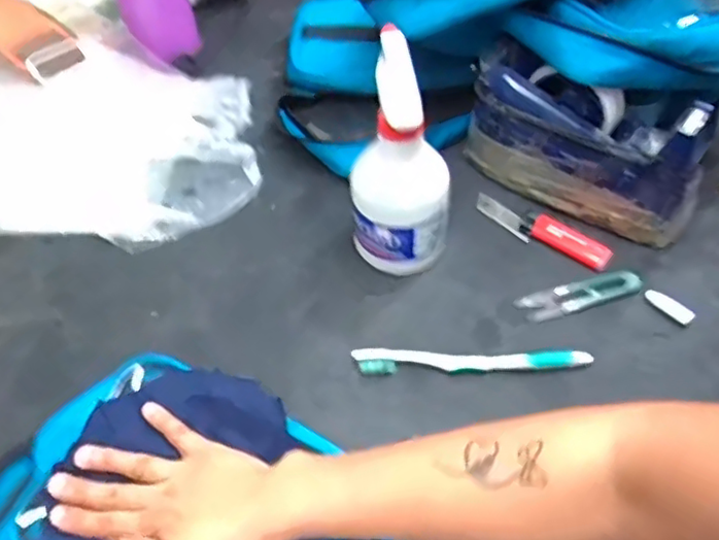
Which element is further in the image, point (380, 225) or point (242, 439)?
point (380, 225)

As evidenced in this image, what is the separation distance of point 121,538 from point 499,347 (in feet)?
0.973

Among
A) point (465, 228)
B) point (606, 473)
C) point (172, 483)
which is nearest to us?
point (606, 473)

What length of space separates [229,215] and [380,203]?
180 mm

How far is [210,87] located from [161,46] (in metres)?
0.098

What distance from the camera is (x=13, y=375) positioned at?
0.526 meters

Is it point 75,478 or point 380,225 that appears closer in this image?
point 75,478

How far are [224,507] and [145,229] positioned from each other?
0.969 feet

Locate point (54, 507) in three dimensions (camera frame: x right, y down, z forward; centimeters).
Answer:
(-20.7, 16.1, 44.3)

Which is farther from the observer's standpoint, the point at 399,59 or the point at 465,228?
the point at 465,228

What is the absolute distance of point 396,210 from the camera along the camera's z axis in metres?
0.494

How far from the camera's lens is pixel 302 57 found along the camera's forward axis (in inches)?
27.42

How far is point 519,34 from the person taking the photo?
537mm

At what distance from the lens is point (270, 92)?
0.720 m

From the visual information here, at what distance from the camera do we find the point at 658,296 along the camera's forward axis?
1.720 feet

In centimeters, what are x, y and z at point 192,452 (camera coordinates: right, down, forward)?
(-11.6, 12.6, 45.0)

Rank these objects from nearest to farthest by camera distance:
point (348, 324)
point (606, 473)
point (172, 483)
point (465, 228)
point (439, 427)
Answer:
point (606, 473) < point (172, 483) < point (439, 427) < point (348, 324) < point (465, 228)

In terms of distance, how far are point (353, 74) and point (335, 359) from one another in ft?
0.970

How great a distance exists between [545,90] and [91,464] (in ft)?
1.494

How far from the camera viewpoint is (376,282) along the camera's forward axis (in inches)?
21.67

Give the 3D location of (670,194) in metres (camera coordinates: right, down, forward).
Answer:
(0.254, -0.062, 0.524)

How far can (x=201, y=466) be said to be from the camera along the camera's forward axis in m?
0.432

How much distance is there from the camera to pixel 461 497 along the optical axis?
1.130 ft
